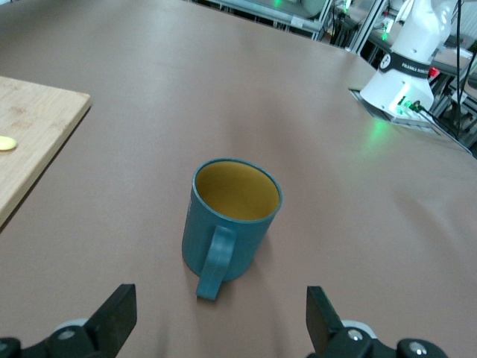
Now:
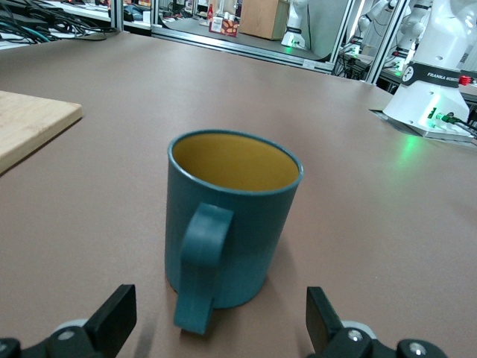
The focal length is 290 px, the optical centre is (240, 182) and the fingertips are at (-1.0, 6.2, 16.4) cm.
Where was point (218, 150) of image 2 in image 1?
[224, 176]
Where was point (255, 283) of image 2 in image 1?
[245, 264]
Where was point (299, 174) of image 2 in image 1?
[280, 202]
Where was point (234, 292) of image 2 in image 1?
[232, 272]
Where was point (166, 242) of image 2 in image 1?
[184, 235]
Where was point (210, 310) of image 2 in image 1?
[220, 286]
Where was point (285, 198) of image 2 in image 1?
[269, 221]
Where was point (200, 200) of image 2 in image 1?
[216, 224]
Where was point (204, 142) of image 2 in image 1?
[215, 169]
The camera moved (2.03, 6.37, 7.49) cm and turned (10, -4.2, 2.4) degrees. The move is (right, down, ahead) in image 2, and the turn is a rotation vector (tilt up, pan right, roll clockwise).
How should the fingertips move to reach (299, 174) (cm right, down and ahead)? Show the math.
In image 1: (280, 202)
Lens distortion: small
Corrected for the turn = (280, 202) rotated by (-10, 4.2, -2.4) degrees = (305, 252)
Parallax in y = 252 − 174 = 78 px
Pixels from centre = 252 − 182 = 70 px
Depth = (focal length × move down − pixels from centre × move ahead) / parallax = (290 × 6.37 − 70 × 7.49) / 78 = (1847.3 − 524.3) / 78 = 1323 / 78 = 17.0 cm
Right of the camera = (x − centre x) × depth / focal length = (299 − 240) × 17.0 / 290 = 3.5 cm
Down from the camera = (y − centre y) × depth / focal length = (174 − 182) × 17.0 / 290 = -0.5 cm
Offset = (right, down, depth) − fingertips = (3.5, -0.5, 17.0) − (-1.0, 6.2, 16.4) = (4.5, -6.7, 0.6) cm
Between the fingers? no
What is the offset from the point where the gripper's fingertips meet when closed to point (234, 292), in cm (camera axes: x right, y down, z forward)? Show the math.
In image 1: (232, 272)
Lens distortion: small
Corrected for the turn = (232, 272) rotated by (-10, 4.2, -2.4) degrees = (259, 331)
Parallax in y = 331 − 292 = 39 px
Pixels from centre = 331 − 182 = 149 px
Depth = (focal length × move down − pixels from centre × move ahead) / parallax = (290 × 6.37 − 149 × 7.49) / 39 = (1847.3 − 1116.01) / 39 = 731.29 / 39 = 18.8 cm
Right of the camera = (x − centre x) × depth / focal length = (234 − 240) × 18.8 / 290 = -0.4 cm
Down from the camera = (y − centre y) × depth / focal length = (292 − 182) × 18.8 / 290 = 7.1 cm
Offset = (right, down, depth) − fingertips = (-0.4, 7.1, 18.8) − (-1.0, 6.2, 16.4) = (0.6, 0.9, 2.4) cm
Between the fingers? no
